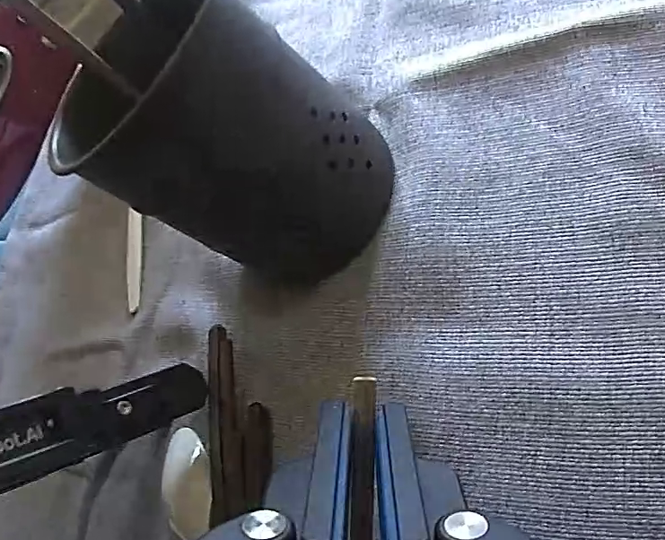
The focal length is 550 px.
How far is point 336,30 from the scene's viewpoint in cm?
26.7

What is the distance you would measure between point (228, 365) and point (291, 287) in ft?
0.13

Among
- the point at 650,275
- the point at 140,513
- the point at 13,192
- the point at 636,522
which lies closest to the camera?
the point at 636,522

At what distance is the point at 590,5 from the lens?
0.18m

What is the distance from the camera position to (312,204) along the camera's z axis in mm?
178

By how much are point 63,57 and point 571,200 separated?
66.7cm

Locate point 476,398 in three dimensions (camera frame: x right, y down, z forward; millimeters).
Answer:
(42, 38, 155)

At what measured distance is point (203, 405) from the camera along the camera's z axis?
203mm

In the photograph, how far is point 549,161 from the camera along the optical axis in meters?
0.17

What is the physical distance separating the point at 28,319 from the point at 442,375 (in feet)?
1.09

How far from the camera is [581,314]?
145mm

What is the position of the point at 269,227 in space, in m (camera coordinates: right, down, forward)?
(-0.020, -0.014, 0.178)

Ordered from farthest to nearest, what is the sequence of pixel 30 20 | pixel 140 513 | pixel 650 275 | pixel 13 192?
pixel 13 192 > pixel 140 513 > pixel 30 20 > pixel 650 275

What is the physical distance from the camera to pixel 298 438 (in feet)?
0.61

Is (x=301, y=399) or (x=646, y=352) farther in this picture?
(x=301, y=399)

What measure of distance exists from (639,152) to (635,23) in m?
0.06

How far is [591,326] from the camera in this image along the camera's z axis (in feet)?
0.47

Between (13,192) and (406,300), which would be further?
(13,192)

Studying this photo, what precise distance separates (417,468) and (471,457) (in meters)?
0.06

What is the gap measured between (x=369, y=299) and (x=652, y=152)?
4.23 inches

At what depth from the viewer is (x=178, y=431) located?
22.1cm

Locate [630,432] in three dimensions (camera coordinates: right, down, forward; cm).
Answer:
(7.8, 4.3, 12.5)
